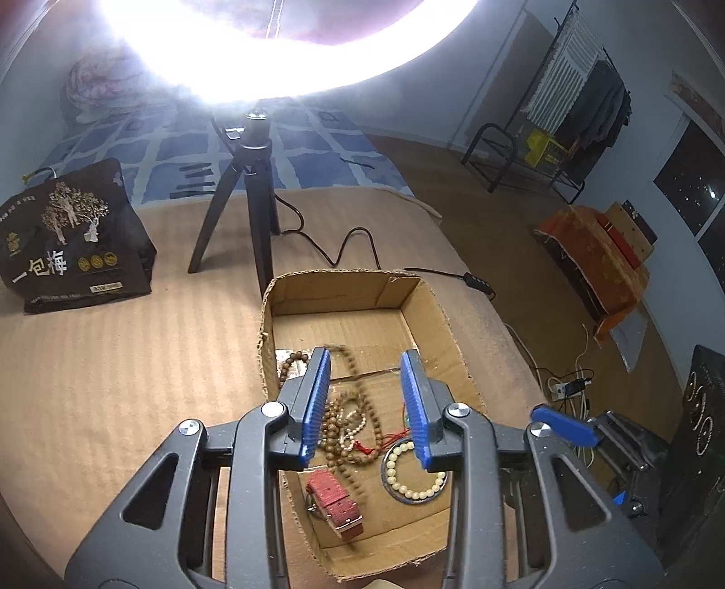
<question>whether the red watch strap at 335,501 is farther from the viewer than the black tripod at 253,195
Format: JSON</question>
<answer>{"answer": false}</answer>
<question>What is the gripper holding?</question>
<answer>The gripper's blue-tipped jaws are open with nothing clearly held between them.</answer>
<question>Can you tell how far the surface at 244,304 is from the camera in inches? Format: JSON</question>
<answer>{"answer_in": 11.3}</answer>
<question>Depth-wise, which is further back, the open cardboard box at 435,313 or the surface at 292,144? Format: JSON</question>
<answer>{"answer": "surface at 292,144"}</answer>
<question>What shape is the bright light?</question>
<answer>A curved ring</answer>
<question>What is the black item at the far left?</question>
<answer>A black printed bag with Chinese characters</answer>
